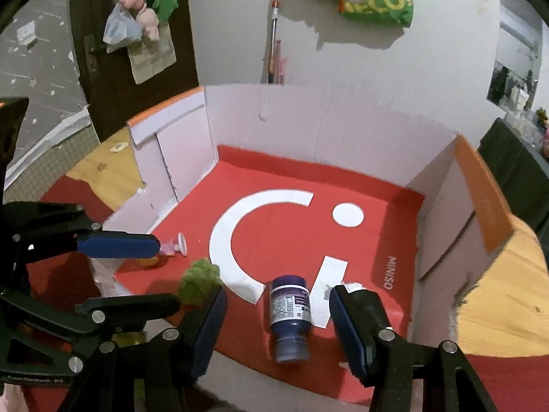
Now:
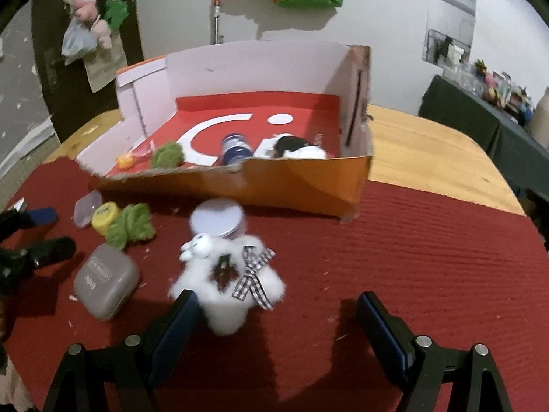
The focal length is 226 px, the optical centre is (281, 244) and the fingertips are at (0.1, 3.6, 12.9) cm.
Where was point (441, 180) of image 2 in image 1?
[494, 325]
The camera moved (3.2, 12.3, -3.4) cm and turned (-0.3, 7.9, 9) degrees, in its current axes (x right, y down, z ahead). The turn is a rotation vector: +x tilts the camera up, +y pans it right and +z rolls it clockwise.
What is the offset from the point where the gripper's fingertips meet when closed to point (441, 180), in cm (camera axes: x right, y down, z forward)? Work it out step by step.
In image 1: (494, 325)
Lens distortion: too large to triangulate
Depth ≈ 21.0 cm
Right of the camera ≈ 19.0 cm
Down from the camera ≈ -7.5 cm
From the fingertips = (right, down, depth) - fingertips = (19.0, -7.5, 21.0) - (0.1, 3.6, 12.9) = (18.9, -11.1, 8.1) cm
If I closed now, would that point be between the fingertips? no
